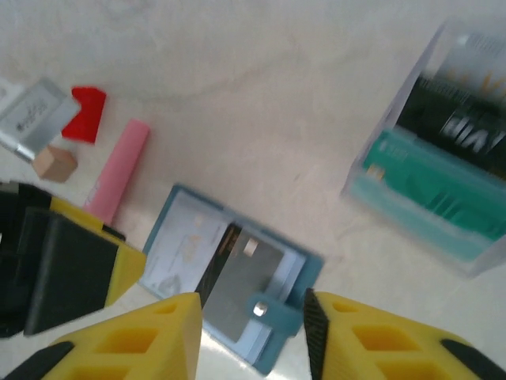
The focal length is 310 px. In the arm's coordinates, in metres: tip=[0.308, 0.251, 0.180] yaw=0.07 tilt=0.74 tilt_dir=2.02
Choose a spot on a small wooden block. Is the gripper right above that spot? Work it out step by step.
Small wooden block: pixel (55, 164)
Where the gripper would land: (322, 277)
Error right in the image ≈ -0.277 m
Error up in the image ≈ 0.119 m
Image right, in the arm's axes = (cos(yaw), sin(yaw)) = (cos(0.07), sin(0.07)) = (0.998, 0.070)
Image up, in the arm's axes = (-sin(yaw), cos(yaw)) = (-0.070, 0.998)
Move = error right * image right + error up * image up = -0.277 * (0.998, 0.070) + 0.119 * (-0.070, 0.998) = (-0.285, 0.099) m
Goal = tip + move = (0.308, 0.251) + (-0.285, 0.099) = (0.023, 0.350) m
Length of the move = sqrt((-0.285)^2 + 0.099^2) = 0.302 m
Lined up (within 0.02 m)? 0.302 >= 0.02, so no
